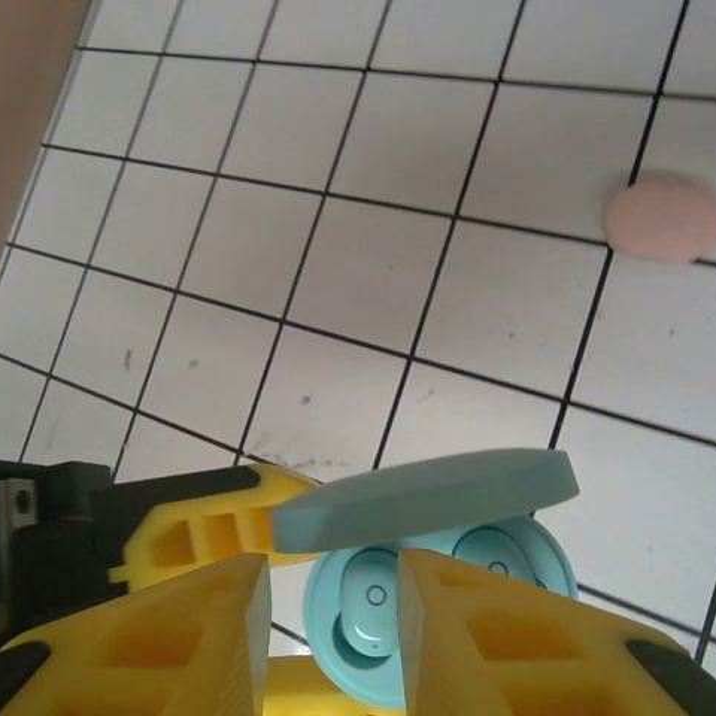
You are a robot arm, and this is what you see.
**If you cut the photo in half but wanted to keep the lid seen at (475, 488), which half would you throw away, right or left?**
left

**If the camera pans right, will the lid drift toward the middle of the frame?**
yes

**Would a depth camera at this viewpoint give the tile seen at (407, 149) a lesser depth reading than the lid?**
no

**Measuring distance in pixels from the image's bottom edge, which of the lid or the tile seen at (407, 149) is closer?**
the lid

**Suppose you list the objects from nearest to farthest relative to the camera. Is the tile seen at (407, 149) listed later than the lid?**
yes

